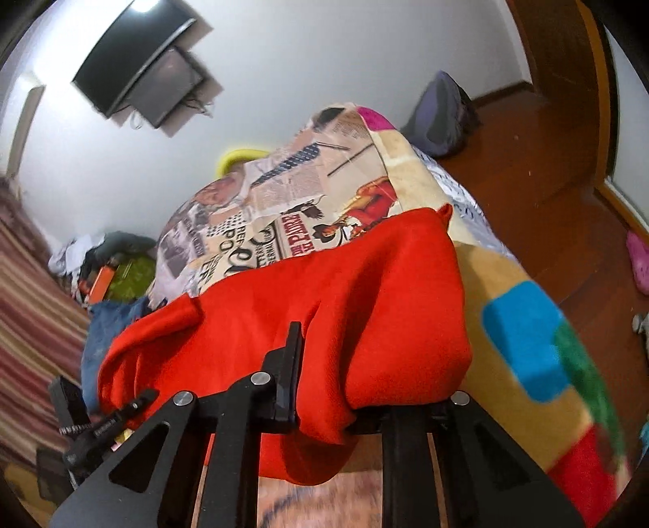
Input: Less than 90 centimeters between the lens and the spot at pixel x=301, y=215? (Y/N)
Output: Y
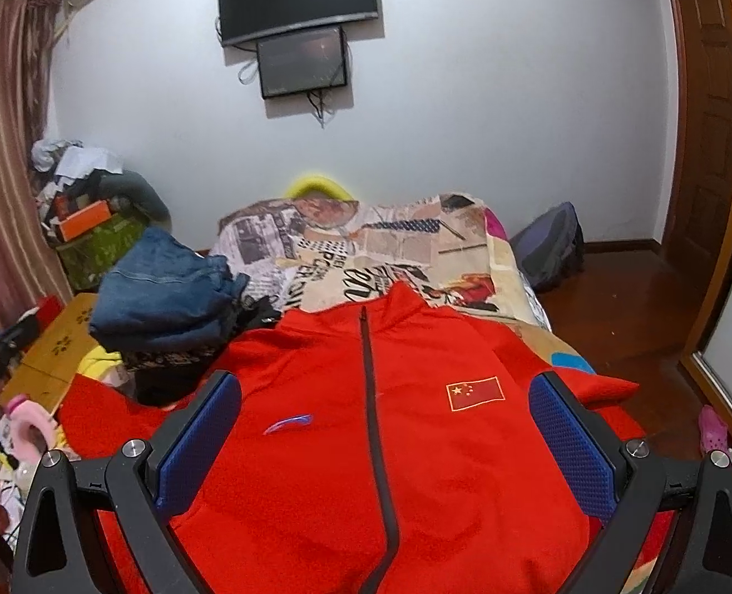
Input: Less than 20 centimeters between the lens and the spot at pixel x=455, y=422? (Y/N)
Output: N
